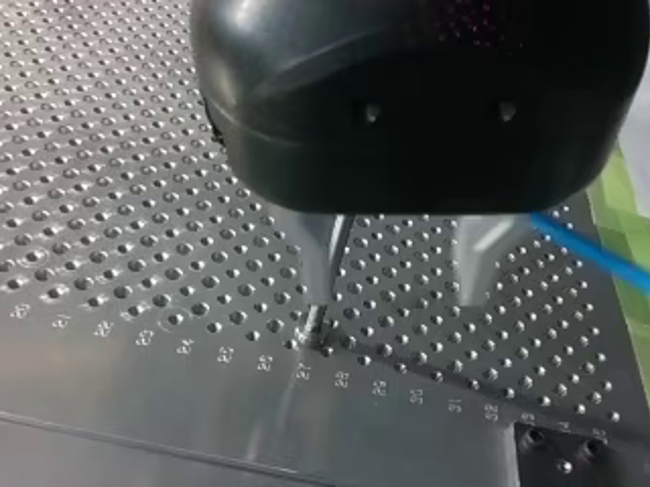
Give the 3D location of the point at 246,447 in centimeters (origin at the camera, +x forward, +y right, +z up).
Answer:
(27.5, -3.5, -9.1)

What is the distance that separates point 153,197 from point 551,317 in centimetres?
25.3

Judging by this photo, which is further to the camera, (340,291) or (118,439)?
(340,291)

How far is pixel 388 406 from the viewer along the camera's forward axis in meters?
0.305

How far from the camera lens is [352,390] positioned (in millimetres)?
307

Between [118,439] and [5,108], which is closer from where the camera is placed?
[118,439]

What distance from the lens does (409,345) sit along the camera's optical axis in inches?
13.19

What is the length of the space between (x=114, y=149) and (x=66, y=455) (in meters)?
0.211

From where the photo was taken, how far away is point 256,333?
322 millimetres

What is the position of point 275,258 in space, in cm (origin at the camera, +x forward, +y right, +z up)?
(36.7, -2.9, -0.9)

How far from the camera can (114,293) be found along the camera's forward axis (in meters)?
0.323

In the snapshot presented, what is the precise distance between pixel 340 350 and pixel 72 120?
0.240 meters

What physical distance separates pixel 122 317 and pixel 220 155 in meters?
0.150

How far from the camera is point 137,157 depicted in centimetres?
40.6

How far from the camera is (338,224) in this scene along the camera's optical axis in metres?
0.271

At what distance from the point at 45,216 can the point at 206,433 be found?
164 millimetres

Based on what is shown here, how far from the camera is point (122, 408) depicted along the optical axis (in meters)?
0.278

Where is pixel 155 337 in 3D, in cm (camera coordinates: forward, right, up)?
(30.8, -8.4, -4.7)

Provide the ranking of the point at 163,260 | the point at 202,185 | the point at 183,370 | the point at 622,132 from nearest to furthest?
the point at 183,370
the point at 163,260
the point at 202,185
the point at 622,132

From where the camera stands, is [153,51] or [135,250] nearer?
[135,250]

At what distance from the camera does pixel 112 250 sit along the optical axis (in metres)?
0.343

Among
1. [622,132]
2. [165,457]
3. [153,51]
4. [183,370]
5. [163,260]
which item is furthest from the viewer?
[622,132]

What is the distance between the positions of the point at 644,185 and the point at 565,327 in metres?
0.212
